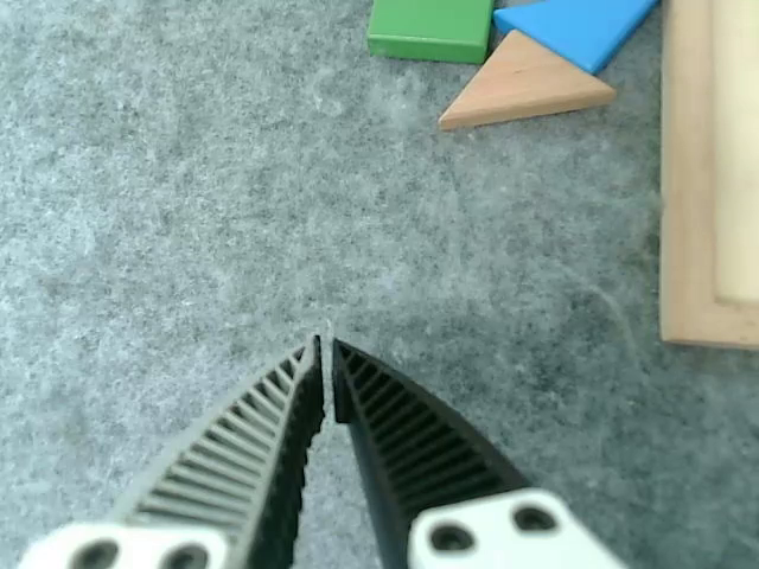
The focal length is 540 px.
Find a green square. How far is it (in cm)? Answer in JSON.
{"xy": [429, 26], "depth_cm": 9.6}
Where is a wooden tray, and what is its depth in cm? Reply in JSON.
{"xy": [689, 177], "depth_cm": 8.6}
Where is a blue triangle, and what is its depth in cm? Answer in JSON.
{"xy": [571, 24], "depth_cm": 9.4}
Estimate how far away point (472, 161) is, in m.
0.10
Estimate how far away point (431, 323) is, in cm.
9.2
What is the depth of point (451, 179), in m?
0.10
